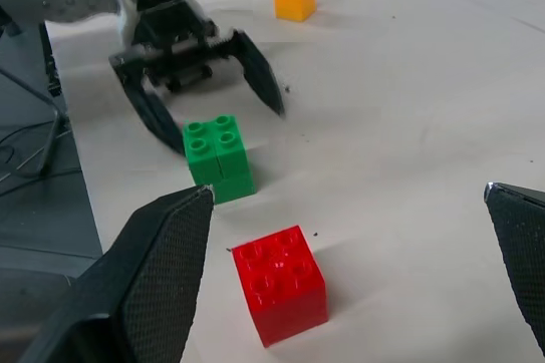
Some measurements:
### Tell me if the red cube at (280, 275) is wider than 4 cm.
no

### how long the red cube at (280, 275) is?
4.2 cm

